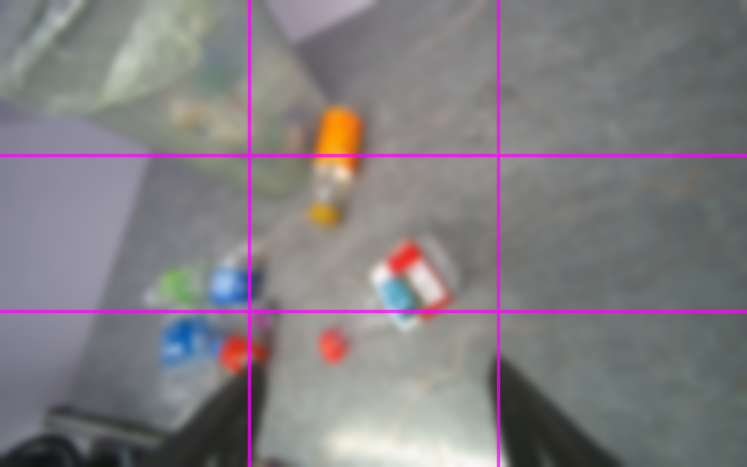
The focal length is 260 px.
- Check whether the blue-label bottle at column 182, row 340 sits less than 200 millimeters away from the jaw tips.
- No
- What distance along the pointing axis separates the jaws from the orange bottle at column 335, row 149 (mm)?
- The axial distance from the jaws to the orange bottle at column 335, row 149 is 304 millimeters.
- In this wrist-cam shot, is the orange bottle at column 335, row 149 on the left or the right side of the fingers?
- To reach the orange bottle at column 335, row 149, the hand has to go left.
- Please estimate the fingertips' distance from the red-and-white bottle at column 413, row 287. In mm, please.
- From the fingertips, the distance to the red-and-white bottle at column 413, row 287 comes to 181 millimeters.
